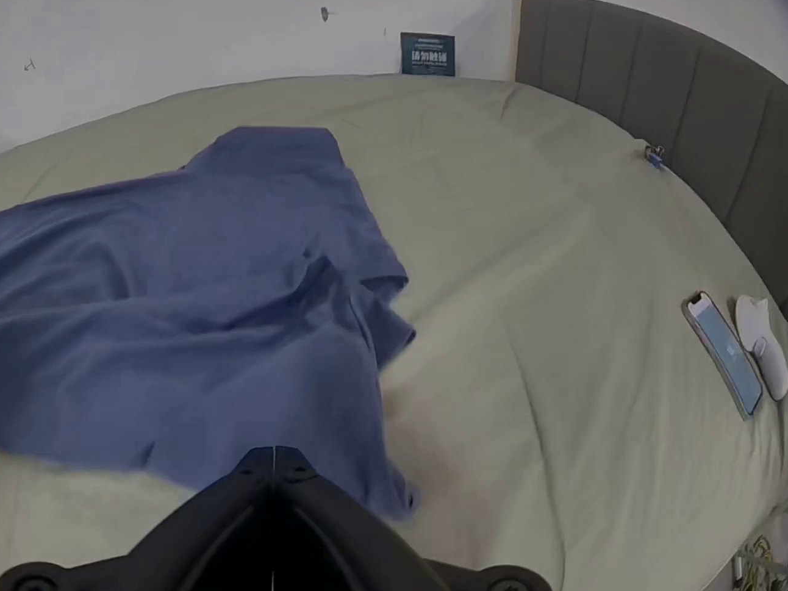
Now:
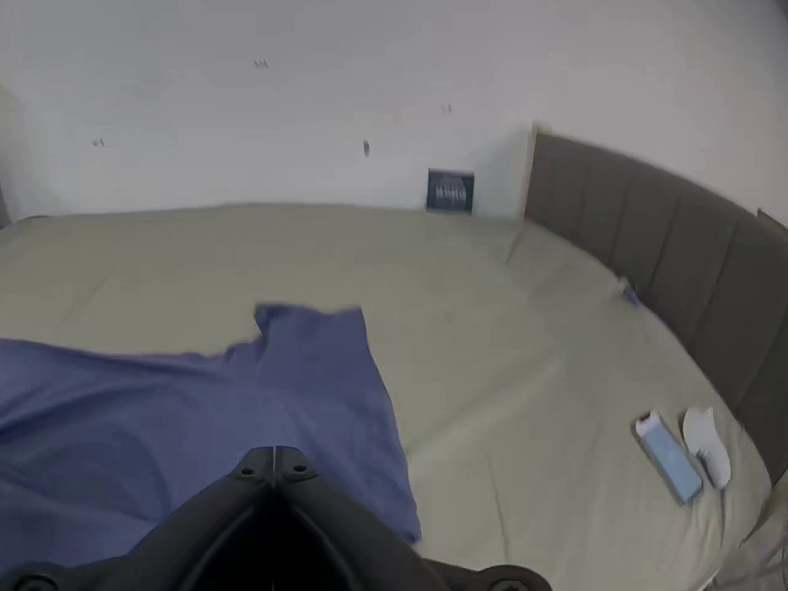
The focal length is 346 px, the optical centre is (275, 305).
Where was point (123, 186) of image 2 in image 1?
[63, 104]
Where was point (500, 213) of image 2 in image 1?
[487, 76]
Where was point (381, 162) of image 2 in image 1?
[344, 29]
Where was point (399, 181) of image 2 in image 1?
[368, 48]
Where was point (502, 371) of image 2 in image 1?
[515, 226]
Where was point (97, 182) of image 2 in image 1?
[36, 106]
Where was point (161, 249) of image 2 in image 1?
[95, 151]
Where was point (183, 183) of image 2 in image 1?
[125, 85]
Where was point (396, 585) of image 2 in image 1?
on the gripper
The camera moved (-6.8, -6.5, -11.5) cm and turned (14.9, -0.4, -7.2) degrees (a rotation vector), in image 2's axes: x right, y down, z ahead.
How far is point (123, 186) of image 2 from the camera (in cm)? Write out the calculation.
In image 1: (63, 104)
Lens distortion: too large to triangulate
Depth by eye ~ 119.3 cm
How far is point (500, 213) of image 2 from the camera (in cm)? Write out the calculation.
In image 1: (487, 76)
Lens distortion: too large to triangulate
Depth by eye ~ 107.1 cm
